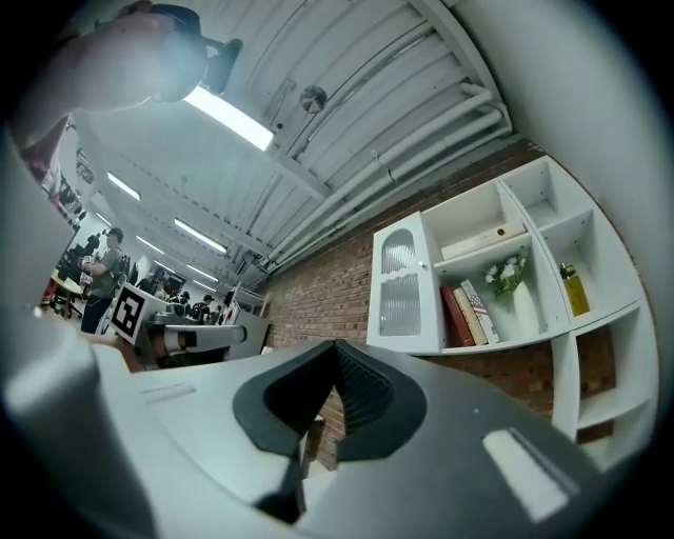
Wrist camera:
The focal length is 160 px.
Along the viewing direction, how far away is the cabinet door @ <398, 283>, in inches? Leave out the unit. 26.2
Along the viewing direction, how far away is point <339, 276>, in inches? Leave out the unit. 62.8
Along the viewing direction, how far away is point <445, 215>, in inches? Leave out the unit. 27.6
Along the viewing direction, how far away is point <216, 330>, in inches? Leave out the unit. 6.5
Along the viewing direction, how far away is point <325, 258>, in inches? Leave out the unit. 78.9
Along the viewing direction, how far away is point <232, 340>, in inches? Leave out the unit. 6.9
